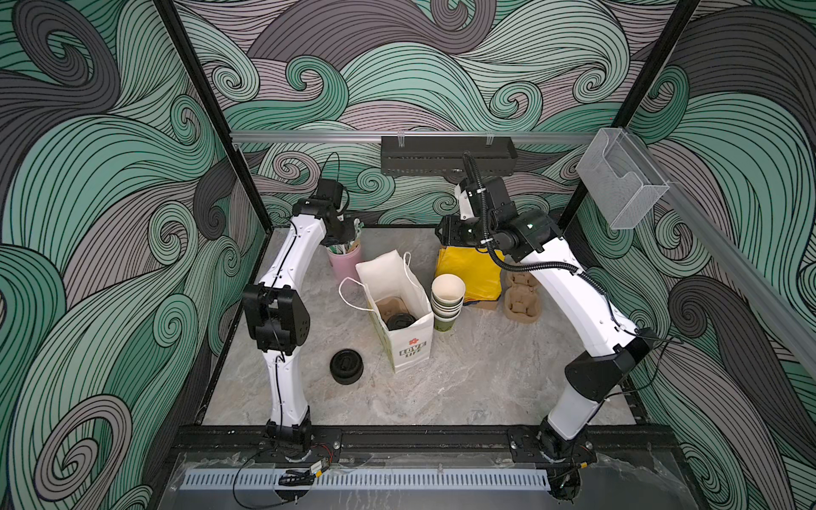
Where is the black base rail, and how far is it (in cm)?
(522, 443), 74.4 cm
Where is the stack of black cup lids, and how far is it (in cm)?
(347, 366), 83.4 cm
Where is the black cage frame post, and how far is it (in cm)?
(264, 220), 121.9 cm
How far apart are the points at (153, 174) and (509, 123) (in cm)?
95.9
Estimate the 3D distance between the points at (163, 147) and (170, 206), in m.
0.138
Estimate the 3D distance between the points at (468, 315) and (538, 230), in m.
0.547
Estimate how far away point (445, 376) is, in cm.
86.1
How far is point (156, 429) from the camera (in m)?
0.707
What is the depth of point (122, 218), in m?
0.624
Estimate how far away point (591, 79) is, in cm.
85.3
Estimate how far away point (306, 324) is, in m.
0.588
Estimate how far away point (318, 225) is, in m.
0.633
